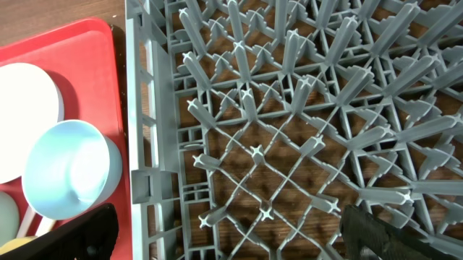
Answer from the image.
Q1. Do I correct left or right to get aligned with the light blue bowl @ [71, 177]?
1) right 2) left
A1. 2) left

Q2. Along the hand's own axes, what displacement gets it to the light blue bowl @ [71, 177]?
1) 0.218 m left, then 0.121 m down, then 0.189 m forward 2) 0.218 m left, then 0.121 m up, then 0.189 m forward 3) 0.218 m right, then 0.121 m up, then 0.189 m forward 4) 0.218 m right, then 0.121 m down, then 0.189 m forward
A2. 1) 0.218 m left, then 0.121 m down, then 0.189 m forward

